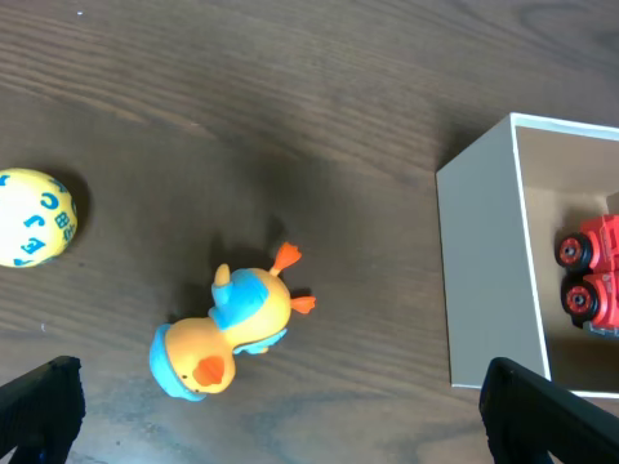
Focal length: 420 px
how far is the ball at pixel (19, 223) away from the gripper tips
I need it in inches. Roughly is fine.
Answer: 9 in
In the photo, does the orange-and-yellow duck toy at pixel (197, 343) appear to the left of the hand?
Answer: yes
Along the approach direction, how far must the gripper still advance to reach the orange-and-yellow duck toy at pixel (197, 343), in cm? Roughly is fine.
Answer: 13 cm
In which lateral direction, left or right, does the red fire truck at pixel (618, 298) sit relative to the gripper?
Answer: right
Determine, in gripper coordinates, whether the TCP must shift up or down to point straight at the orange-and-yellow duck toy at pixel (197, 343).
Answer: down
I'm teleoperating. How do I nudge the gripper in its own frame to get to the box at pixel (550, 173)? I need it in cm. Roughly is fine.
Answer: right by 24 cm, then down by 4 cm, then forward by 28 cm
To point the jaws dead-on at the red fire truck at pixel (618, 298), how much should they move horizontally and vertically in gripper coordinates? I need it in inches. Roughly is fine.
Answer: right by 11 in, then down by 5 in
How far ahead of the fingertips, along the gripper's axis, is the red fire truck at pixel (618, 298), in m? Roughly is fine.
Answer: 0.20 m
